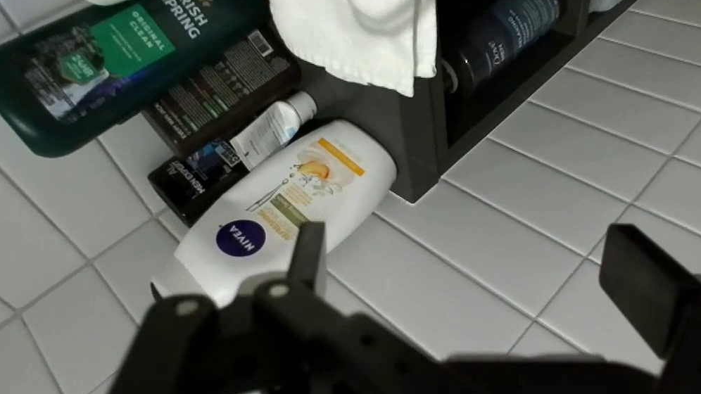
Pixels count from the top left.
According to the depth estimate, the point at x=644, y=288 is 5.3 inches from the camera.
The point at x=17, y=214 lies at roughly 17.7 inches from the camera.
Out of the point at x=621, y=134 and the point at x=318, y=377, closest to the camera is the point at x=318, y=377.
